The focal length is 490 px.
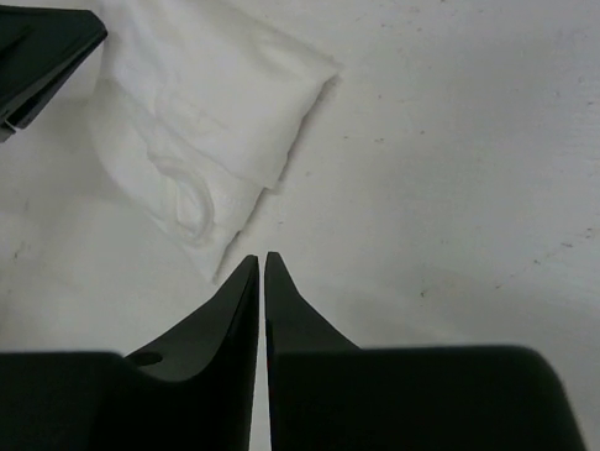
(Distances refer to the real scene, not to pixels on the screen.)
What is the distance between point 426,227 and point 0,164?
1.409 feet

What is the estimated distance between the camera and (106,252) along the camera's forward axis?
0.343m

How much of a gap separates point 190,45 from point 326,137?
0.088m

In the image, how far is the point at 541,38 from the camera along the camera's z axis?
0.183m

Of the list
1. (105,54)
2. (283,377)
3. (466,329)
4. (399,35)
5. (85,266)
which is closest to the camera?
(283,377)

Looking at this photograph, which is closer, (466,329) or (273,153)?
(466,329)

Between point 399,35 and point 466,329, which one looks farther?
point 399,35

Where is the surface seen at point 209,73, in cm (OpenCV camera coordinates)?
(-4.6, -7.7, 24.2)

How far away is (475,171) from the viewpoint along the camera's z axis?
0.641 feet

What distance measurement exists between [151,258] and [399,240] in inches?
6.75

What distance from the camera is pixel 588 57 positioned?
0.173m

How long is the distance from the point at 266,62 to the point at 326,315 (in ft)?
0.413

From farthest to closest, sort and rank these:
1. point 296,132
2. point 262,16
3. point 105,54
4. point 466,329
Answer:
point 105,54 > point 262,16 > point 296,132 > point 466,329

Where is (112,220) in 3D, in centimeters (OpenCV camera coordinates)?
(-13.3, -0.4, 33.9)

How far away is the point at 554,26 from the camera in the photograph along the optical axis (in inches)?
7.08

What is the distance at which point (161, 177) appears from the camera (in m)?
0.278

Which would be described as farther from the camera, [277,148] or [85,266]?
[85,266]

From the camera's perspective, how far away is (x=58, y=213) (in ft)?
1.265

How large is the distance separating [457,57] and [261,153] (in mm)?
98

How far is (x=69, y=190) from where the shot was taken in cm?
37.7

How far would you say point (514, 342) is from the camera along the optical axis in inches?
7.31

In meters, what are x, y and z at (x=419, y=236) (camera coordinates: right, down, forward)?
(0.050, 0.004, 0.208)

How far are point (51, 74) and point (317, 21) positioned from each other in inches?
5.72
